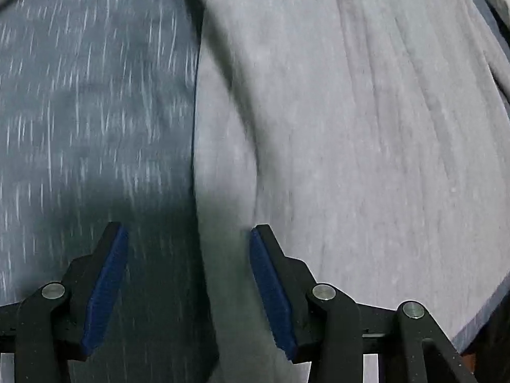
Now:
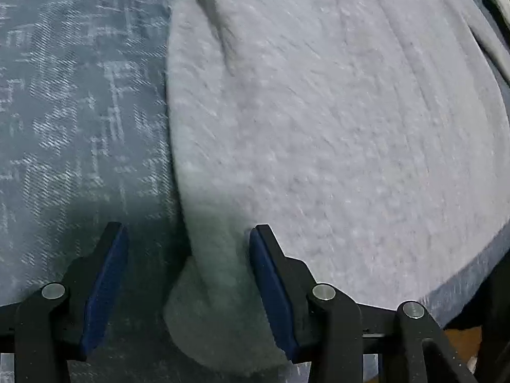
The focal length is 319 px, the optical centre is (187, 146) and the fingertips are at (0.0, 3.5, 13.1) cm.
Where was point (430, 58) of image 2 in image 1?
[446, 96]
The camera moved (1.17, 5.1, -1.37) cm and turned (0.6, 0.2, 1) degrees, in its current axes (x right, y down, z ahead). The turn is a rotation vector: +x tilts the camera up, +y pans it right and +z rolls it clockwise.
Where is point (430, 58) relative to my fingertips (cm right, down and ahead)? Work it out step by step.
Same point in image 1: (446, 96)
Lens distortion: too large to triangulate
Depth by eye ≈ 21.8 cm
Right of the camera ≈ 22.1 cm
Down from the camera ≈ -8.0 cm
From the fingertips = (right, down, depth) - fingertips = (22.1, -8.0, 21.8) - (0.0, 3.5, 13.1) = (22.1, -11.5, 8.7) cm
Would closing now pinch that exact spot? no
